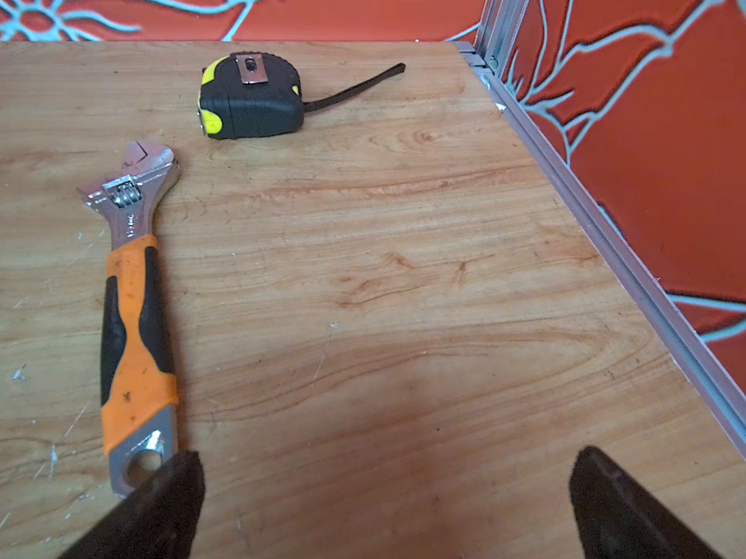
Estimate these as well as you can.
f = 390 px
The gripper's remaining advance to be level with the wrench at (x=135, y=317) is 92 mm.
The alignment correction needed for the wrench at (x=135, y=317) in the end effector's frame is 125 mm left and 24 mm down.
